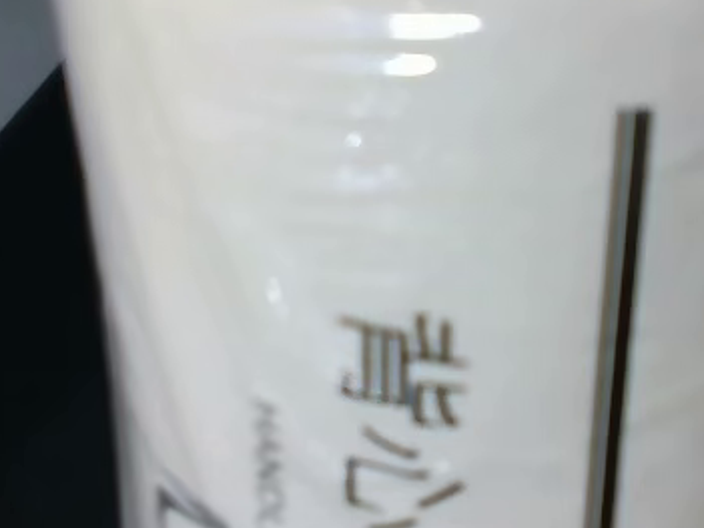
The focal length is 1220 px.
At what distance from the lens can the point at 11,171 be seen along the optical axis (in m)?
0.549

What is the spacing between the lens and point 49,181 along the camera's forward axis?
1.773 feet

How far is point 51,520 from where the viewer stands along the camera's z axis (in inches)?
17.71

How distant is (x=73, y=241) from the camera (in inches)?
20.27

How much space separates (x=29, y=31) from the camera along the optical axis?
0.598m

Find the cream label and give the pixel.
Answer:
[474, 298]

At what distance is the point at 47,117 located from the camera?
0.565m

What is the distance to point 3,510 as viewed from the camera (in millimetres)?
457
